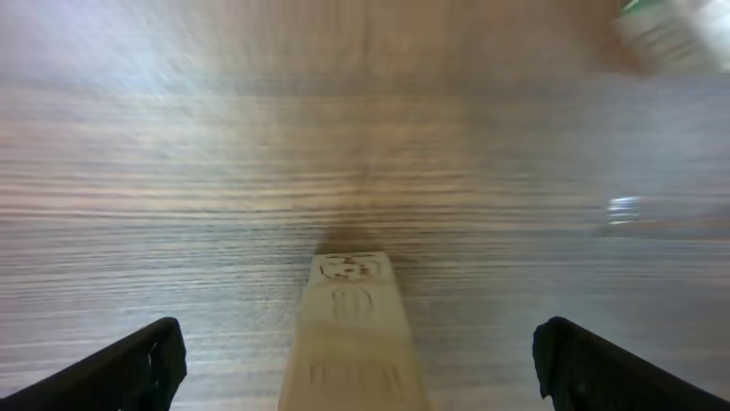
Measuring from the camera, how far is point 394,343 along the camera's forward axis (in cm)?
9.5

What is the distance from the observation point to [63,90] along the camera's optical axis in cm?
13.3

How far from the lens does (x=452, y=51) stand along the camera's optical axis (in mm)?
137

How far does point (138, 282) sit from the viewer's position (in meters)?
0.153

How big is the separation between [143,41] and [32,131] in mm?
54

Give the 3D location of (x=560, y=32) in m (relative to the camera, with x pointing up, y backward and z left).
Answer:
(0.065, -0.137, -0.073)

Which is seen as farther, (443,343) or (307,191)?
(443,343)

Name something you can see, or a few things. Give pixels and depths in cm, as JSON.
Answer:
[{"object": "narrow pale wooden-cube tower", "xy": [351, 331], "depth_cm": 10.0}]

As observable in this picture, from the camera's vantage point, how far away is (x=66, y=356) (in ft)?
0.523

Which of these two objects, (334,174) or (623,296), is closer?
(334,174)

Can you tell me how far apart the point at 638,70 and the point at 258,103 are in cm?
14.7

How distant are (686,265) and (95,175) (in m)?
0.252

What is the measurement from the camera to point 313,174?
0.146 m

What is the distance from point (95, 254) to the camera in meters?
0.149

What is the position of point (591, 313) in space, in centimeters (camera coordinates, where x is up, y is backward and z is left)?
(-4.9, -16.8, -10.3)

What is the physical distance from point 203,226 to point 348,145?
2.62 inches

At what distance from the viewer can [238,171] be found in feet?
0.472
